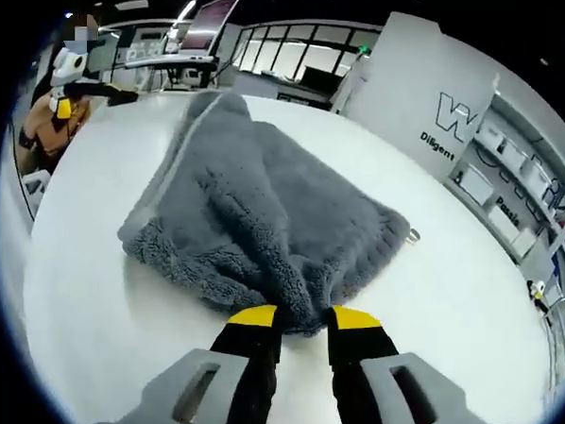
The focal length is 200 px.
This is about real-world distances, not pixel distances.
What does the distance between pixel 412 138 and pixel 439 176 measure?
606 millimetres

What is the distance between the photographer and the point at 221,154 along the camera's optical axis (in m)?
0.19

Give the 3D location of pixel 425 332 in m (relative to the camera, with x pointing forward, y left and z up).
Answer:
(0.130, -0.136, -0.119)

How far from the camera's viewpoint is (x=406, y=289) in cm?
17.1

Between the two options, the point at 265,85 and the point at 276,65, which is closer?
the point at 265,85

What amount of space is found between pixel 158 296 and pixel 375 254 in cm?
19.0

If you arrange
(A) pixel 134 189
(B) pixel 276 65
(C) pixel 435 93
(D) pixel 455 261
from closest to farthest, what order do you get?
(A) pixel 134 189 → (D) pixel 455 261 → (C) pixel 435 93 → (B) pixel 276 65

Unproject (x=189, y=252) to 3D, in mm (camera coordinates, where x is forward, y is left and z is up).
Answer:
(117, 60, -25)

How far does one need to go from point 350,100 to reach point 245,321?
2.97m

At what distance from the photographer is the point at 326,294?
0.365ft

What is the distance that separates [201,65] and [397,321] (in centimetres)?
72.7

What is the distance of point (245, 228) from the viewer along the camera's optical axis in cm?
12.6

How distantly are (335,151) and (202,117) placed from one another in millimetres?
305

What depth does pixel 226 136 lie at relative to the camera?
0.744ft

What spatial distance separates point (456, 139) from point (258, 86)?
252.2 centimetres

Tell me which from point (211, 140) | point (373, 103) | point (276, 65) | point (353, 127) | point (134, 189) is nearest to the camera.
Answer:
point (134, 189)

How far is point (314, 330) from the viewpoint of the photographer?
99 millimetres

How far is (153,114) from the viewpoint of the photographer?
1.089ft

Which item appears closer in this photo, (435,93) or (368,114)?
(435,93)

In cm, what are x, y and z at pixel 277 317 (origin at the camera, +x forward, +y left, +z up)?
(9.1, 0.3, -5.3)

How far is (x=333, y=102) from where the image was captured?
2.33m

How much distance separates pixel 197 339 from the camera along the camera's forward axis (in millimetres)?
95
